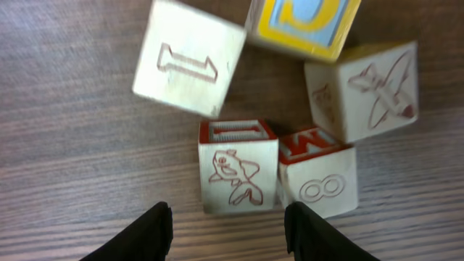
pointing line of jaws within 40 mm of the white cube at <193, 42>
nope
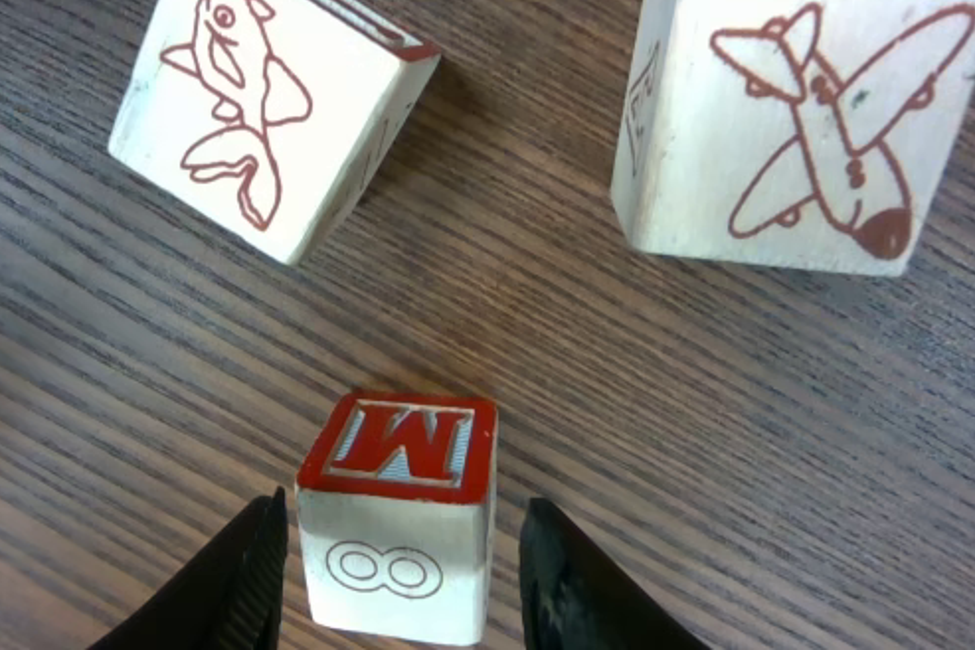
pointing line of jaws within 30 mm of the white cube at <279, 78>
nope
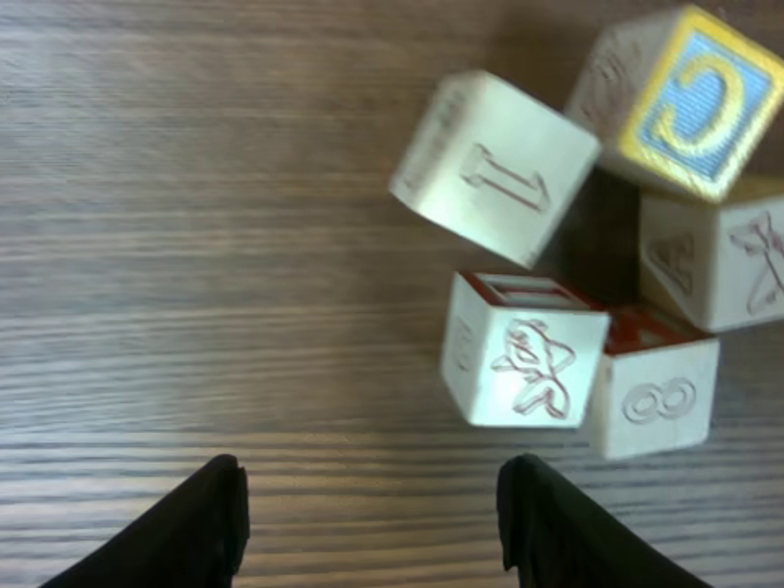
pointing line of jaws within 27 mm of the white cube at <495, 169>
nope
